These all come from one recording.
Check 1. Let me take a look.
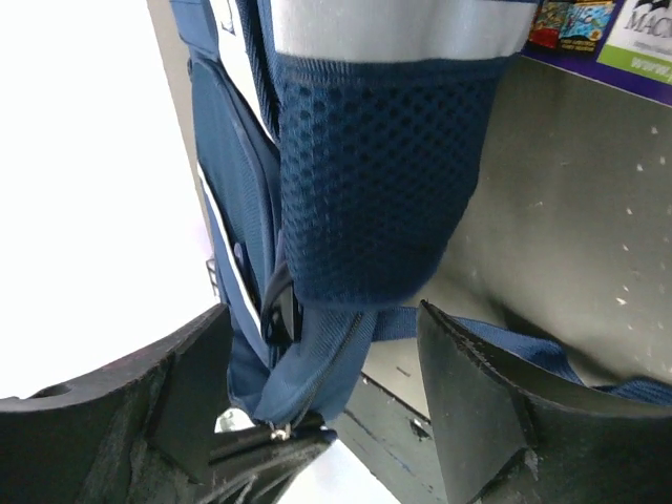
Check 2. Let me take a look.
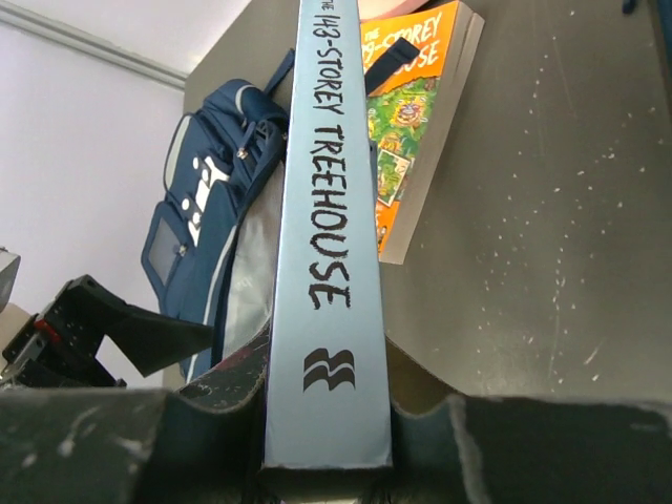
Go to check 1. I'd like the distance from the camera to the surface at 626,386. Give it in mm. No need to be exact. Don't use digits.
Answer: One hundred sixty-five millimetres
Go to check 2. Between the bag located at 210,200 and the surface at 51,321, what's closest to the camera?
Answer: The surface at 51,321
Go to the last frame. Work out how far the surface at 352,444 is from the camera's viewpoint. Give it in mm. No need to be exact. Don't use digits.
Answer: Seventy-three millimetres
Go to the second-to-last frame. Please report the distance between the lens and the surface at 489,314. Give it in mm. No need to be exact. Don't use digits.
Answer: Two hundred nineteen millimetres
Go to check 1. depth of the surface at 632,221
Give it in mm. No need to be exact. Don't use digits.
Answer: One hundred forty-seven millimetres
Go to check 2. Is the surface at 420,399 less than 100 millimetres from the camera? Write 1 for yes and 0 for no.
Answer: 1
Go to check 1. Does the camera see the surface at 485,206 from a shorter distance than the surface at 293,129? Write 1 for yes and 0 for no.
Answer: 0
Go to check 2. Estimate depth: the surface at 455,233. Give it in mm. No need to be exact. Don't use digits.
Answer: Three hundred seven millimetres
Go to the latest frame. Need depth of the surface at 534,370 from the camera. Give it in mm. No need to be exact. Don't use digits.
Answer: Two hundred fifty millimetres
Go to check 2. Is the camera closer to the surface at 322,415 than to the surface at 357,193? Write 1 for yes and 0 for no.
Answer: 1
